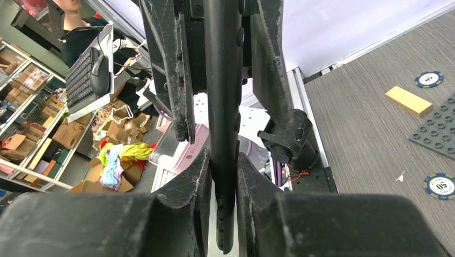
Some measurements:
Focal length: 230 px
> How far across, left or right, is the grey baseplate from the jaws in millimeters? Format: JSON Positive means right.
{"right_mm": 327}
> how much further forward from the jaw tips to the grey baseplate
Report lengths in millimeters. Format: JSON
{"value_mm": 142}
